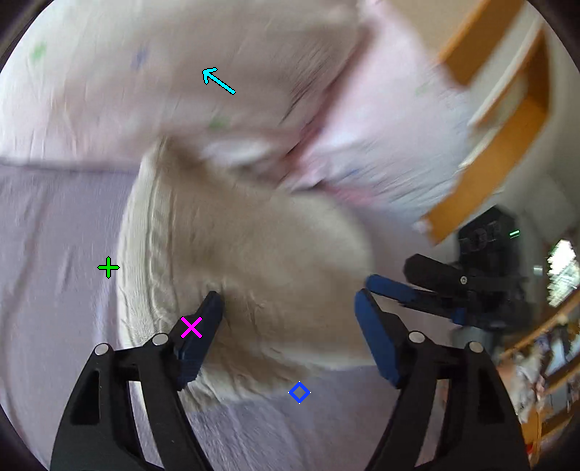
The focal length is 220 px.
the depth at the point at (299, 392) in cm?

~15.5 cm

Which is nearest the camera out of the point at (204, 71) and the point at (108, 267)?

The point at (108, 267)

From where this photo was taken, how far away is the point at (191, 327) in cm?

~7.9 cm

